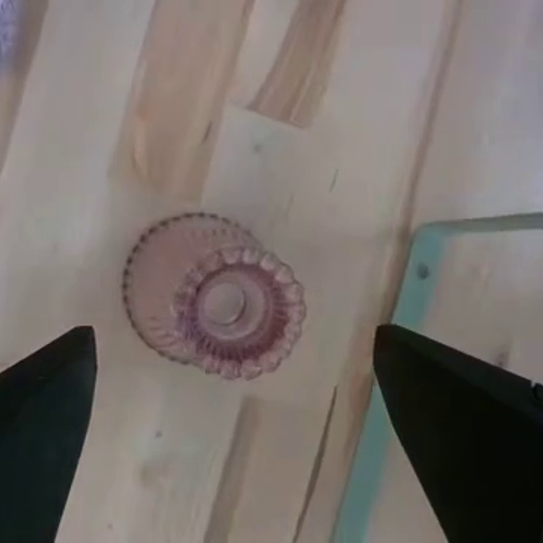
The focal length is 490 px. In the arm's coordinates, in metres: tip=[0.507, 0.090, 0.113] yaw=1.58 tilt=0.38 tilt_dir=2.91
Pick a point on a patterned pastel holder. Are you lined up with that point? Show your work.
Patterned pastel holder: at (211, 291)
Where the gripper would land: (224, 332)
Gap right in the image ≈ -0.004 m
Gap up in the image ≈ 0.012 m
Image right, in the arm's axes = (cos(yaw), sin(yaw)) = (cos(1.58), sin(1.58)) = (-0.009, 1.000)
Image up, in the arm's axes = (-sin(yaw), cos(yaw)) = (-1.000, -0.009)
Move = gap right × image right + gap up × image up = -0.004 × (-0.009, 1.000) + 0.012 × (-1.000, -0.009) = (-0.012, -0.004) m
New position = tip + move = (0.507, 0.090) + (-0.012, -0.004) = (0.495, 0.086) m
Distance to move = √((-0.012)² + (-0.004)²) = 0.013 m
Lined up (within 0.02 m)? 0.013 < 0.02, so yes
